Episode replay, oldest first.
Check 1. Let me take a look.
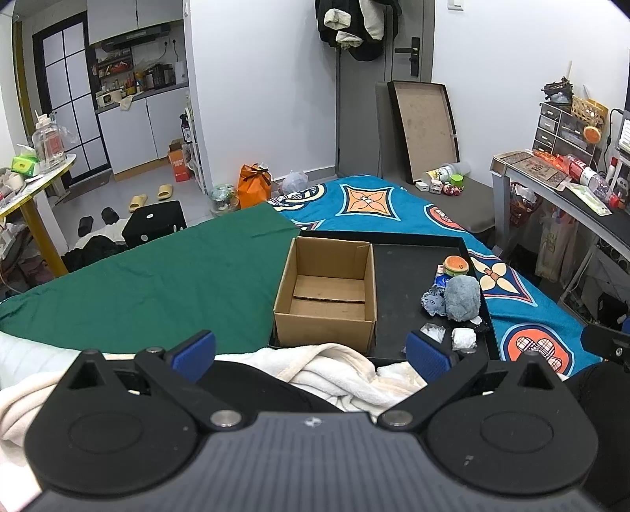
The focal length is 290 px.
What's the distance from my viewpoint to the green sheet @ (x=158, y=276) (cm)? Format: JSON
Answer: {"result_cm": 67.9}
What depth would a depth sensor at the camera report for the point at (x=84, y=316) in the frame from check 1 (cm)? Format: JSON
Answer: {"result_cm": 56.5}
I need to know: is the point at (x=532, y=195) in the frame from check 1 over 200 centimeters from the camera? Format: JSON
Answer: {"result": false}
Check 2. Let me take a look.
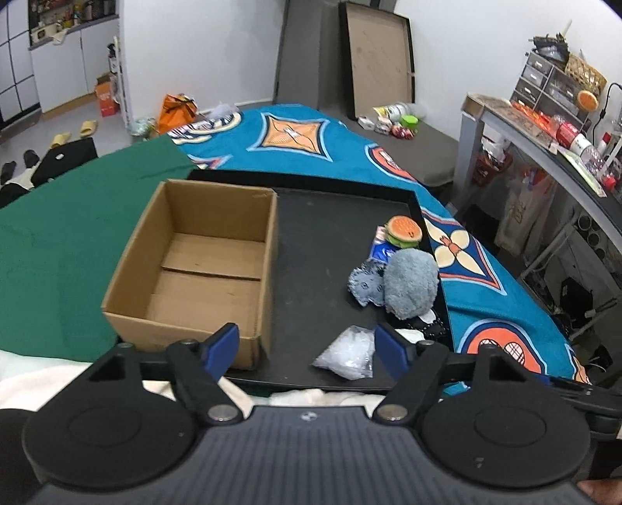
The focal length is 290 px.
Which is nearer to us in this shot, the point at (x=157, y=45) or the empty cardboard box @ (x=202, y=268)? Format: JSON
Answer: {"result": "empty cardboard box @ (x=202, y=268)"}
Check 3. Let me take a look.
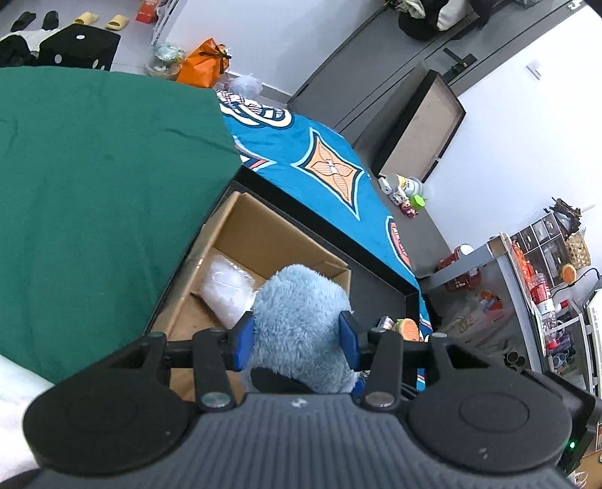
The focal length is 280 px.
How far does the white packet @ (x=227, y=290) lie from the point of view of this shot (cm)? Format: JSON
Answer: {"result_cm": 27.4}
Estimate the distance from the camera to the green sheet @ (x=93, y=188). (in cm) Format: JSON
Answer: {"result_cm": 27.7}
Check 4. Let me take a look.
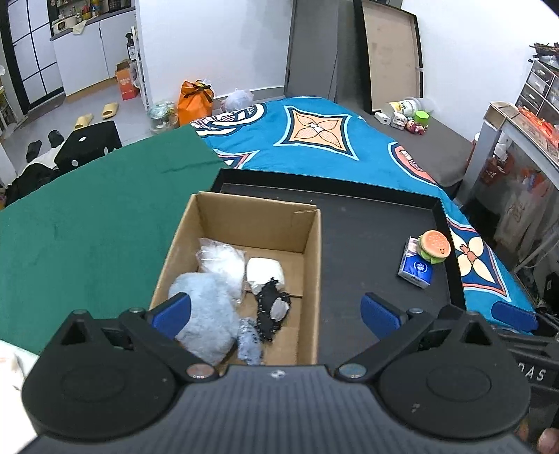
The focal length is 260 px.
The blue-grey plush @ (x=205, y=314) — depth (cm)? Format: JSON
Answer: {"result_cm": 23.1}
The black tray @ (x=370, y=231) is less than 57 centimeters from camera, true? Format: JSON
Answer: {"result": true}
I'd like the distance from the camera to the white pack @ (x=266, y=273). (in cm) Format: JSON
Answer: {"result_cm": 31.6}
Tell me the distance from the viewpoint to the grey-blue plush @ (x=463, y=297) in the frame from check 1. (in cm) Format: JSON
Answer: {"result_cm": 49.6}
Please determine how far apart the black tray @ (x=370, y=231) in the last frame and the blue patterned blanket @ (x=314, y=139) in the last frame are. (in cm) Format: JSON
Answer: {"result_cm": 27.5}
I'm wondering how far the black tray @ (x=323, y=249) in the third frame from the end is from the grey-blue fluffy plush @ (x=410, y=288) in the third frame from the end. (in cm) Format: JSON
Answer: {"result_cm": 15.5}
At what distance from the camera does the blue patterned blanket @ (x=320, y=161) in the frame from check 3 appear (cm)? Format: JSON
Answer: {"result_cm": 61.8}
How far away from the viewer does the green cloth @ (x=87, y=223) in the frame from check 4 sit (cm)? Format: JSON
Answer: {"result_cm": 40.5}
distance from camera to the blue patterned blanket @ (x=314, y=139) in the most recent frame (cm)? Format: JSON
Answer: {"result_cm": 57.6}
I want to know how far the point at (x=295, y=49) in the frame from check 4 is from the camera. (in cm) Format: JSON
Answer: {"result_cm": 140.6}
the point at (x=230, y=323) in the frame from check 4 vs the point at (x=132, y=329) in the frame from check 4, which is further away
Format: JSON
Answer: {"result": "point at (x=230, y=323) in the frame from check 4"}
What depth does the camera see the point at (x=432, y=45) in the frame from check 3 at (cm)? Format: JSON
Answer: {"result_cm": 96.6}
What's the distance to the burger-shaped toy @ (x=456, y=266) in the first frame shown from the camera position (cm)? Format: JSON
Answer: {"result_cm": 57.8}
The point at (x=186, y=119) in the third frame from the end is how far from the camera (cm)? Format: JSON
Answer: {"result_cm": 127.5}
